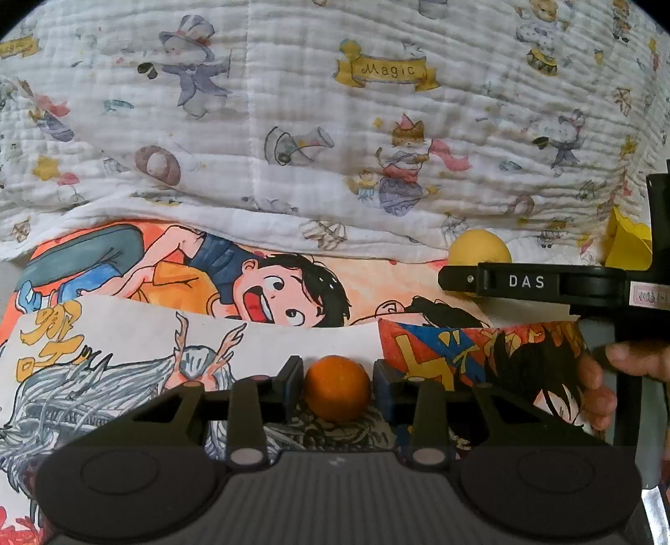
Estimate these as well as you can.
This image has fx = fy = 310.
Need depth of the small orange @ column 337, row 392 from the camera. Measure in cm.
13.5 cm from the camera.
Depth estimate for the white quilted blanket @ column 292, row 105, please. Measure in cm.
I'd estimate 17.1 cm.
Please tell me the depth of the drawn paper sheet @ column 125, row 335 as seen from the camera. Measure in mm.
Approximately 152 mm.
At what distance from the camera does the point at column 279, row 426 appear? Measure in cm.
Close to 14.4 cm.
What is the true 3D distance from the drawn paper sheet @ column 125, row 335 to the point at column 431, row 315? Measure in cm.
I'd say 20.9 cm.
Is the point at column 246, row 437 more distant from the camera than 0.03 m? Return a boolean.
true
